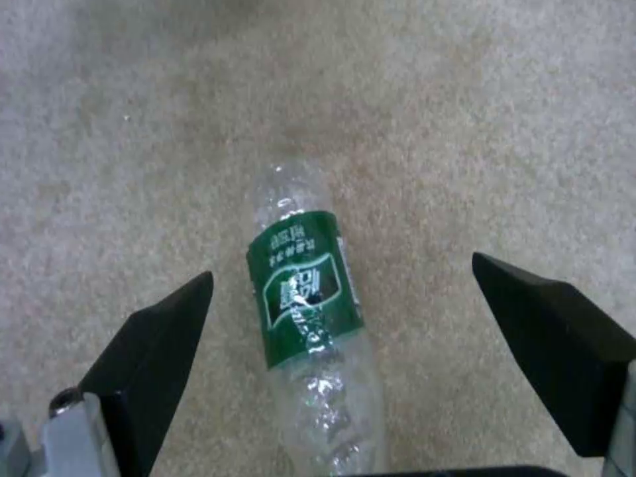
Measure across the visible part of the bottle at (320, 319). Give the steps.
True size ~ 5.6 cm
Edge pixels: (262, 331), (360, 311)
Size in pixels = sqrt((360 - 262)**2 + (331 - 311)**2) = 100 px
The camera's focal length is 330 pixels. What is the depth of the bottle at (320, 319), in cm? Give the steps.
Distance from the camera = focal length * true size / size in pixels = 330 * 5.6 / 100 = 18.5 cm
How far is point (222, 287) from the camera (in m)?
0.23
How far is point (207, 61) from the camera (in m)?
0.29
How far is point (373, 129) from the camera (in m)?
0.28
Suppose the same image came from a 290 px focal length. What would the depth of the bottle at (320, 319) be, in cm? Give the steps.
Distance from the camera = focal length * true size / size in pixels = 290 * 5.6 / 100 = 16.2 cm
